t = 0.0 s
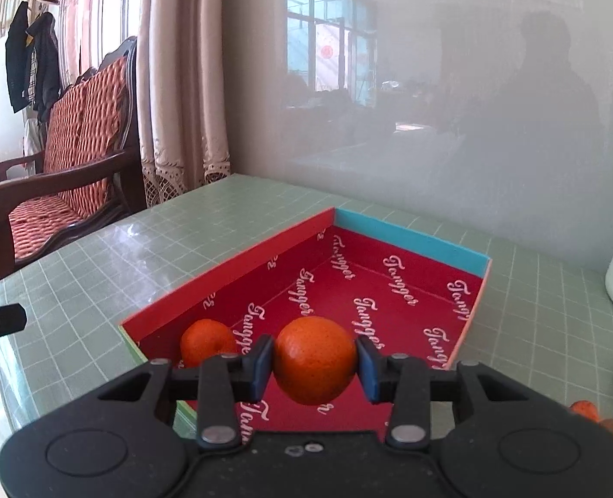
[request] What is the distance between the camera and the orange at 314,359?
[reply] ~4.3 inches.
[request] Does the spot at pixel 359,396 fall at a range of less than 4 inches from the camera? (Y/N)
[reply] N.
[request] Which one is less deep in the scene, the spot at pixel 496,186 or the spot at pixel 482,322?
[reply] The spot at pixel 482,322.
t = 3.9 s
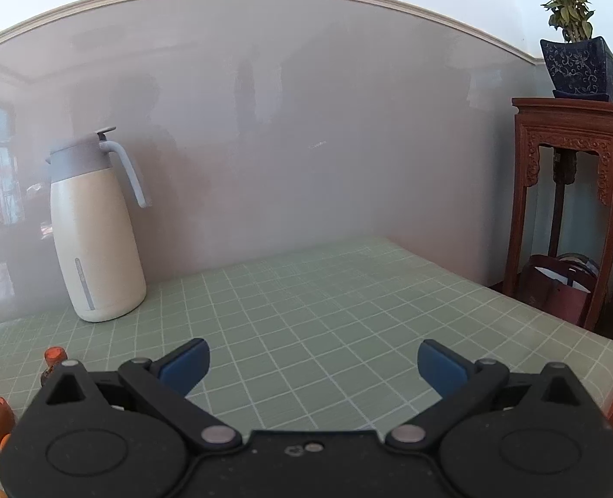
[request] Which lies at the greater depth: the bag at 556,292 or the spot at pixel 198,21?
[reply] The bag at 556,292.
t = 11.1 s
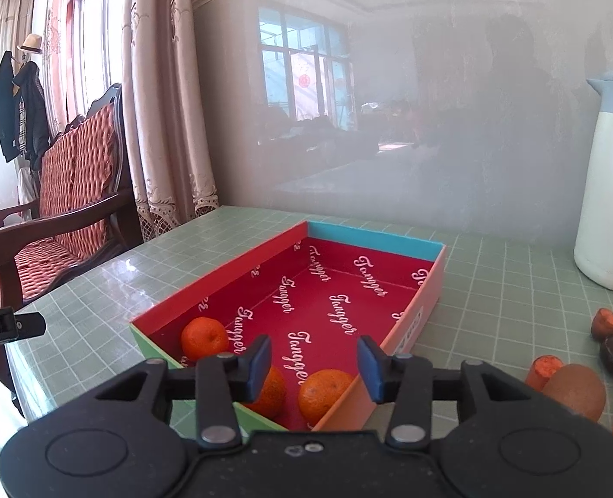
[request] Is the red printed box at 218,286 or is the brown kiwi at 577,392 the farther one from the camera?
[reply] The red printed box.
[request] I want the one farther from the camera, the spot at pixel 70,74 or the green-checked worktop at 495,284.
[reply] The spot at pixel 70,74.
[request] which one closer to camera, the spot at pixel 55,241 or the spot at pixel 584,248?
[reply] The spot at pixel 584,248.
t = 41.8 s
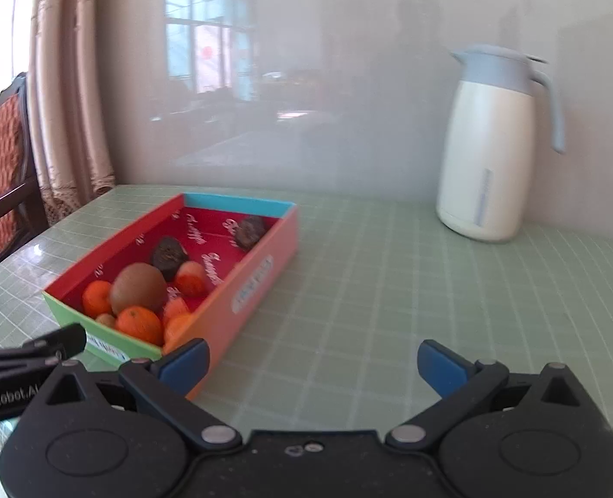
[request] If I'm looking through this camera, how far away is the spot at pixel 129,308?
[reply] ~8.9 inches.
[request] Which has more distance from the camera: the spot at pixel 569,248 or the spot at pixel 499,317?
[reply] The spot at pixel 569,248.
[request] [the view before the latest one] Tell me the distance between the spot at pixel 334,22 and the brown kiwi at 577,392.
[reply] ~23.5 inches.
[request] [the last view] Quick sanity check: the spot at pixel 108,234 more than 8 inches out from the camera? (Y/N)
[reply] Y.
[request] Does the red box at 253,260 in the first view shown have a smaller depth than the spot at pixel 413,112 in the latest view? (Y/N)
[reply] Y.
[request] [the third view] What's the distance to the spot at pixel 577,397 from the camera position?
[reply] ~4.6 inches.
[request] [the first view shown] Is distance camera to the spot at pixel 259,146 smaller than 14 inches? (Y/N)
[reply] N.
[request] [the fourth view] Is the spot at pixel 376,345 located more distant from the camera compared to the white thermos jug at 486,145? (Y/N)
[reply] N.
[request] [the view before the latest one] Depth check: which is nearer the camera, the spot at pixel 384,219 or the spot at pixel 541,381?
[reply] The spot at pixel 541,381.
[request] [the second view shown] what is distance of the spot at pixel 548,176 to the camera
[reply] ~34.0 inches.
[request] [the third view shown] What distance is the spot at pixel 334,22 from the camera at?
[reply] ~18.1 inches.
